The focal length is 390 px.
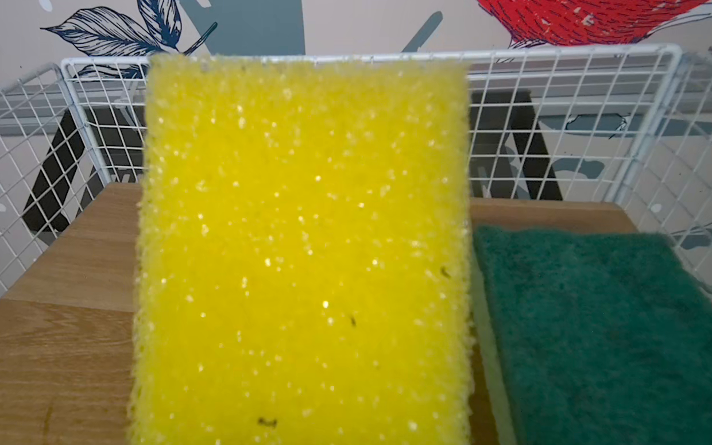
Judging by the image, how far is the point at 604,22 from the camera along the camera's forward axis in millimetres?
379

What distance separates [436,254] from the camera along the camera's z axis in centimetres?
7.6

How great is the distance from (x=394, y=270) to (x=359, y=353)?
16 mm

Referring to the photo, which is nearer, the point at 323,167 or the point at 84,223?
the point at 323,167

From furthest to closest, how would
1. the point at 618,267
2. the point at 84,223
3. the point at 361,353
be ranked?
the point at 84,223 > the point at 618,267 > the point at 361,353

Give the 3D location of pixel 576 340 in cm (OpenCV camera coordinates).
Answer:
(6.6, 3.4, 12.8)

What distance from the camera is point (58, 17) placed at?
1.104 ft

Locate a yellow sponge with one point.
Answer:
(301, 277)

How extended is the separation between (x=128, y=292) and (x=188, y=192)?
0.379 feet

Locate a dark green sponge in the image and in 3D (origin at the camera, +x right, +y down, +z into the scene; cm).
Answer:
(641,385), at (7.7, 4.2, 11.7)

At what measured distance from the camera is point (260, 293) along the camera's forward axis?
7.2cm

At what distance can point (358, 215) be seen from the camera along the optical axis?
0.245 feet

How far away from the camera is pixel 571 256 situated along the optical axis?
157 mm

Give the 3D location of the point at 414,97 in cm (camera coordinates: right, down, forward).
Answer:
(1.0, -2.2, 7.8)

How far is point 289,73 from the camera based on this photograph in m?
0.076

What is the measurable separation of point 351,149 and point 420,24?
1.106ft

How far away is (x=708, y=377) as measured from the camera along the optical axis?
0.396ft

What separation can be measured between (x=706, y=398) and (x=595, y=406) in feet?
0.094

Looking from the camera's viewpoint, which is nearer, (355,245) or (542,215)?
(355,245)
